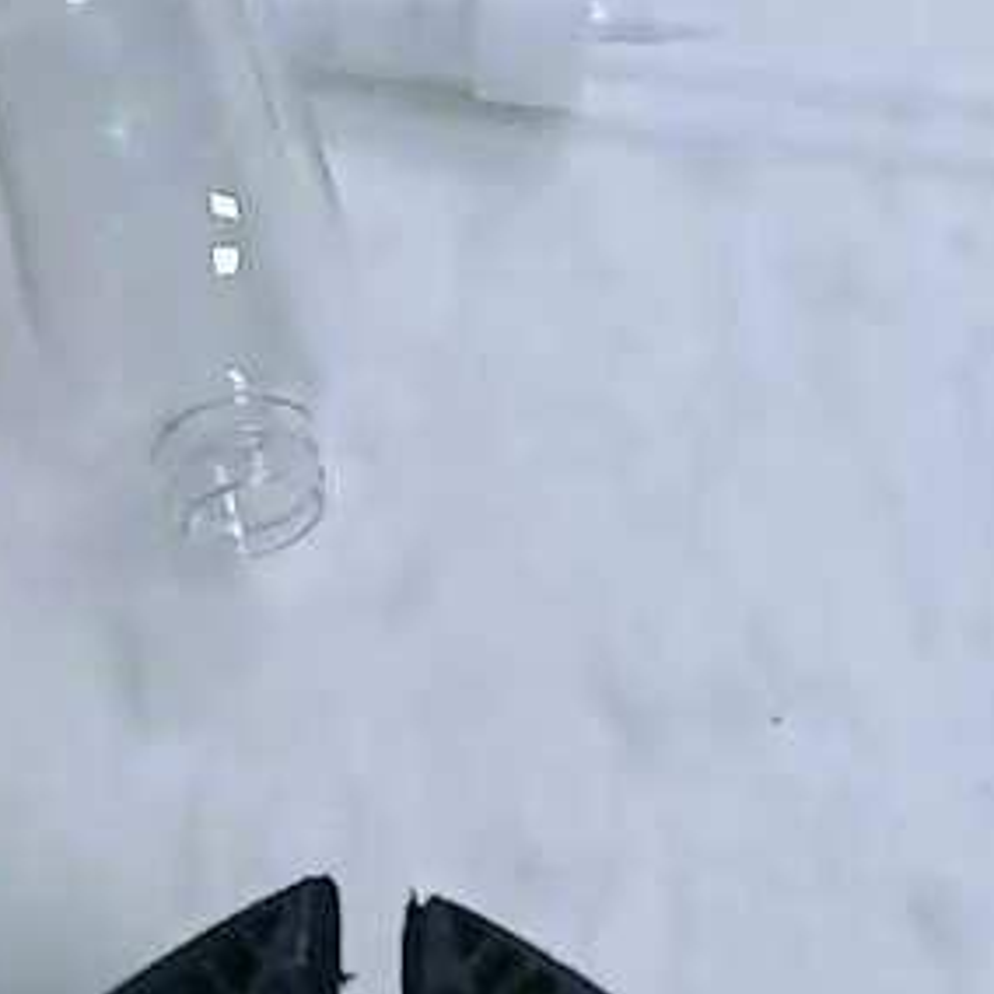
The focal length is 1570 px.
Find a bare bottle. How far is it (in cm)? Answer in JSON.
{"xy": [141, 211], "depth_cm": 26.9}
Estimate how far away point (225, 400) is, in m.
0.256
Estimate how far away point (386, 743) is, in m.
0.232
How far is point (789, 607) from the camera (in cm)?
24.5
